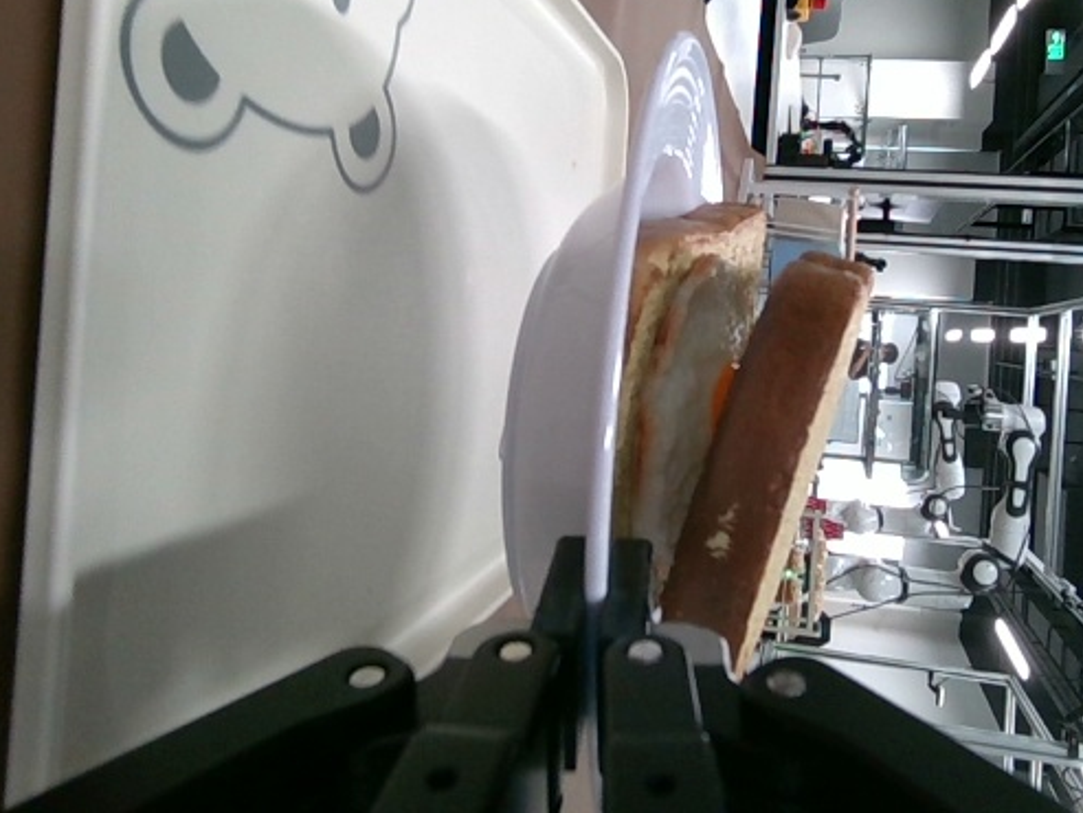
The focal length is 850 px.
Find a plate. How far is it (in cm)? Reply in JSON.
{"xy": [563, 405], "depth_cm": 15.8}
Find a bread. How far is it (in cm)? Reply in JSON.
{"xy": [767, 449], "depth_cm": 17.9}
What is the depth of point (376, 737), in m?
0.11
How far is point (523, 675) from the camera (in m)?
0.11
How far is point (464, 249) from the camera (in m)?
0.32
